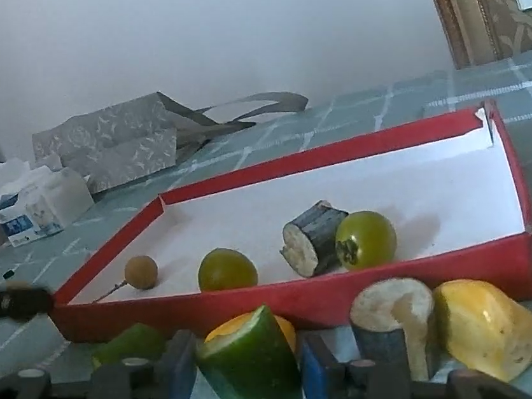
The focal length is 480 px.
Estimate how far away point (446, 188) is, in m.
0.301
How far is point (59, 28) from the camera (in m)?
1.009
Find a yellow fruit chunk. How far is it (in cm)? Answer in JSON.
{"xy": [489, 332], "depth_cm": 14.7}
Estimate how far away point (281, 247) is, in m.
0.321
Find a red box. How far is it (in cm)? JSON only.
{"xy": [446, 177], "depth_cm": 31.4}
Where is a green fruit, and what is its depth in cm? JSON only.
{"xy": [223, 268], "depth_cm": 27.1}
